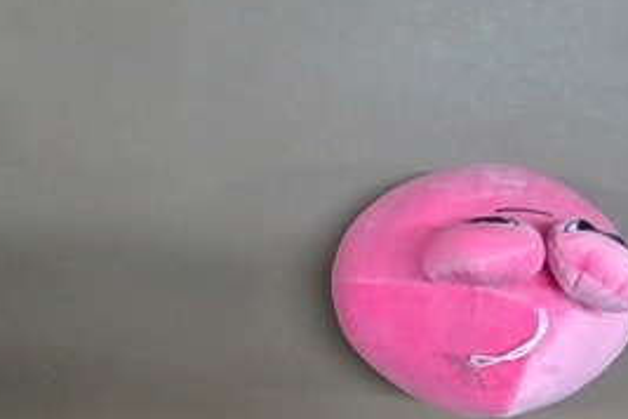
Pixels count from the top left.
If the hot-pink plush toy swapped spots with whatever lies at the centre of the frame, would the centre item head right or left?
Right
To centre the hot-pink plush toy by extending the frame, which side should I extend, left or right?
Right
